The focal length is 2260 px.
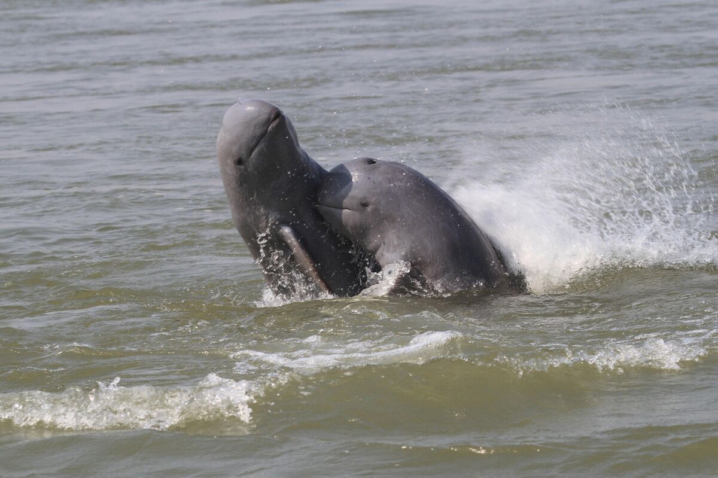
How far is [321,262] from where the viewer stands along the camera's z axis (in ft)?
58.7

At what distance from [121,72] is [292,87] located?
558 centimetres

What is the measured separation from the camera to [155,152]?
1230 inches

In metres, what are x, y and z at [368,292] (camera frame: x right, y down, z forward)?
(0.07, 0.42, 17.44)

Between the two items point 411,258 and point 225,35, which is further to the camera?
point 225,35

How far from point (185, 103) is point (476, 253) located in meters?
20.5

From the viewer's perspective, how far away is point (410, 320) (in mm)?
15805

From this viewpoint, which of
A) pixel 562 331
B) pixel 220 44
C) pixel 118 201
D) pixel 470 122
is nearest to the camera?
pixel 562 331

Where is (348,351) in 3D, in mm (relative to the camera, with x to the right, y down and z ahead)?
(-67, 724, 14547)

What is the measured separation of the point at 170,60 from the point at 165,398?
33.0 m

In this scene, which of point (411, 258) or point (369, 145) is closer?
point (411, 258)

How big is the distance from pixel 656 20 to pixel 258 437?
39462 mm

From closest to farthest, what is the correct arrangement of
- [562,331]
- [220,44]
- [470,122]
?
1. [562,331]
2. [470,122]
3. [220,44]

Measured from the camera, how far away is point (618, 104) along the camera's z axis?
112ft

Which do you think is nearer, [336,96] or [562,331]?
[562,331]

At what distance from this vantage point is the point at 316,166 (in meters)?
18.0

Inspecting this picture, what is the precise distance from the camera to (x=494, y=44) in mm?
46094

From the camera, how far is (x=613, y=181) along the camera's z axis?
86.9 feet

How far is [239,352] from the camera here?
14984 millimetres

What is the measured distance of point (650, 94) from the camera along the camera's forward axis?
116ft

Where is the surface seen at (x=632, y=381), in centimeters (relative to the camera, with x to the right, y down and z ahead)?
(158, 83, 1308)

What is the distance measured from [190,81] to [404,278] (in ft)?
80.9

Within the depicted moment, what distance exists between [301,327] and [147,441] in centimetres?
417
